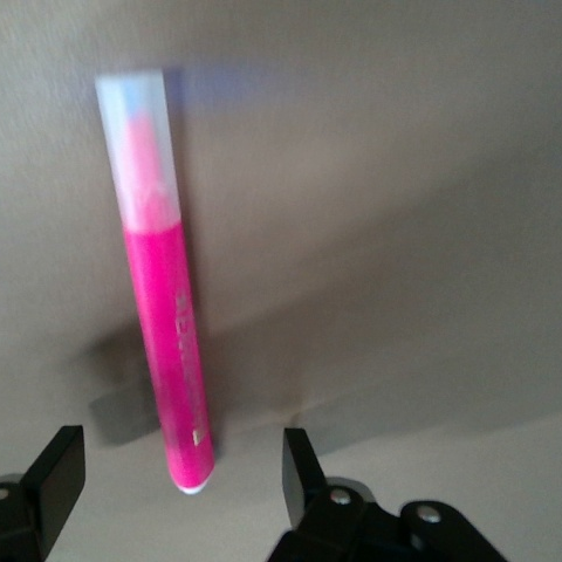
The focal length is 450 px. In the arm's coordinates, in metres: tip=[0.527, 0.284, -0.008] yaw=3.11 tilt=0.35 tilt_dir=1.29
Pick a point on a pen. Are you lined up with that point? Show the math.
Pen: at (162, 281)
Going straight down, the gripper lands at: (187, 447)
Offset right in the image ≈ -0.003 m
Offset up in the image ≈ 0.072 m
Image right, in the arm's axes = (cos(yaw), sin(yaw)) = (cos(3.11), sin(3.11)) = (-1.000, 0.032)
Image up, in the arm's axes = (-sin(yaw), cos(yaw)) = (-0.032, -1.000)
Move = offset right · image right + offset up · image up = -0.003 · (-1.000, 0.032) + 0.072 · (-0.032, -1.000) = (0.001, -0.072) m
Goal = tip + move = (0.527, 0.284) + (0.001, -0.072) = (0.528, 0.212) m
Distance to move = √(0.001² + (-0.072)²) = 0.072 m
Lined up (within 0.02 m)? 0.072 ≥ 0.02, so no
